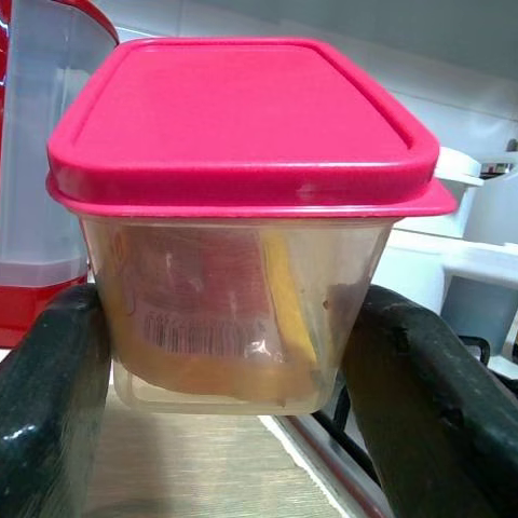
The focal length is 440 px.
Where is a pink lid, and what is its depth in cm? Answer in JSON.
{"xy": [218, 126], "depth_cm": 7.4}
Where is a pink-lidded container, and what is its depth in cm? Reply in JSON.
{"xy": [237, 175], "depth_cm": 6.1}
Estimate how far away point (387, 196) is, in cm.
6.3
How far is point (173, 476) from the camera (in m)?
0.207
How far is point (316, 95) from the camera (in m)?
0.089
